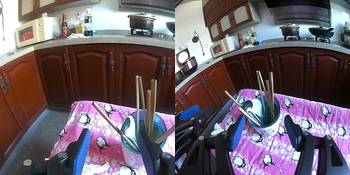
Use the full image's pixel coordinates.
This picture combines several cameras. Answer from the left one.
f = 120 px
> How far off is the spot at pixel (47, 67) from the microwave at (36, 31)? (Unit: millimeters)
488
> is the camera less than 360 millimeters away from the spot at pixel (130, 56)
No
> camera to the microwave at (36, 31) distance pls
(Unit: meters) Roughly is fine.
1.20
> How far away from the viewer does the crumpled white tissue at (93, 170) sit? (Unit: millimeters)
270
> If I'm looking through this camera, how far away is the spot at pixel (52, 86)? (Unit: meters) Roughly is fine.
1.26
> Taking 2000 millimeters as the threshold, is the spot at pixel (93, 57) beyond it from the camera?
No
